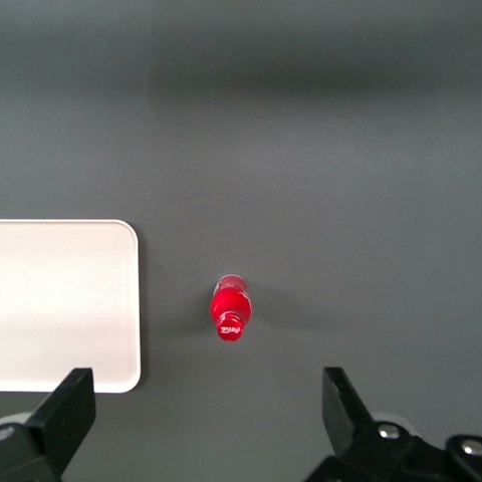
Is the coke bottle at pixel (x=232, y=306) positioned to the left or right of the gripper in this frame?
Right.
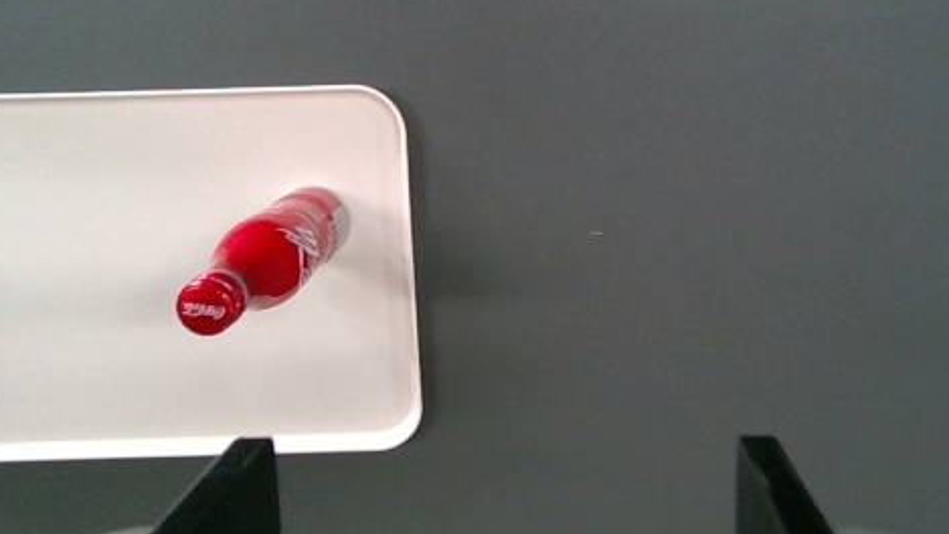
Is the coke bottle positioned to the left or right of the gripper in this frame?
Left.
